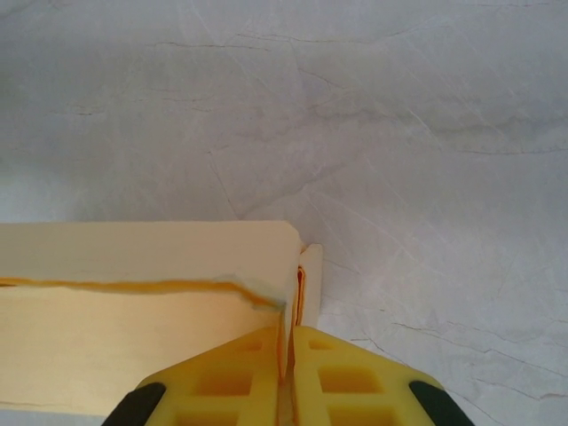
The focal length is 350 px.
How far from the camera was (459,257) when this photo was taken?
0.182 meters

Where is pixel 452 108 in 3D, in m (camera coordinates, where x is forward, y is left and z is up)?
(0.181, -0.090, 0.055)

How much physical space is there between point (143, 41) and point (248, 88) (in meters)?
0.070

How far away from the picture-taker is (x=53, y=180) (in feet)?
0.689

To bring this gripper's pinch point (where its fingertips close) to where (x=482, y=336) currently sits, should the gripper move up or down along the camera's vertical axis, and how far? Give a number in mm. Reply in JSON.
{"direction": "down", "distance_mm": 29}

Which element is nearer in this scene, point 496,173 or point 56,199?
point 496,173

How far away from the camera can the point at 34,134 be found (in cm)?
21.1

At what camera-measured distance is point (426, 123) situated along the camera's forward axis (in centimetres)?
18.3

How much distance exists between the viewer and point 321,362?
7.1cm

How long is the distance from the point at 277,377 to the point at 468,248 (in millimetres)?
153

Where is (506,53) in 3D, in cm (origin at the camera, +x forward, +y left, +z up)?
(17.7, -11.6, 8.2)

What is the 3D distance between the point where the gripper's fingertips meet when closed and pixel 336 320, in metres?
0.105

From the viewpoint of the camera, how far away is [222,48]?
19.6 cm

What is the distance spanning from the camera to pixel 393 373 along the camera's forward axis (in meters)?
0.066

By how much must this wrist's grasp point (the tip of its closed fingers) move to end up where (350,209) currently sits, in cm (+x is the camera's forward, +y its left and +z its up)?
(9.6, -3.6, 3.7)

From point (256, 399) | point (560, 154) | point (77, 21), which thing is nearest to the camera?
point (256, 399)

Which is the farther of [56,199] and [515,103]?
[56,199]

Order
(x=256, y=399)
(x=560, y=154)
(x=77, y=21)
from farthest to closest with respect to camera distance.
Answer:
(x=77, y=21)
(x=560, y=154)
(x=256, y=399)

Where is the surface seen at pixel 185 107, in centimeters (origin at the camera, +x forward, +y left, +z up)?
(19.9, 5.4, 6.1)

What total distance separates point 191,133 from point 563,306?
217 millimetres

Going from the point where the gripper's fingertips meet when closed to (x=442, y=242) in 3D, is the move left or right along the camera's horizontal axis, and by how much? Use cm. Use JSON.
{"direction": "right", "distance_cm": 8.4}

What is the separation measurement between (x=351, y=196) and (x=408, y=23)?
0.316ft

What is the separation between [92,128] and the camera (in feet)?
0.677

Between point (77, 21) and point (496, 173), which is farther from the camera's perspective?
point (77, 21)

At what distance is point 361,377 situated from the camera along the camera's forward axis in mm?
70

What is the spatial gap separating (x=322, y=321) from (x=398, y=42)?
15.6cm

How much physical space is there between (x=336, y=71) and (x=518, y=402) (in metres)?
0.199
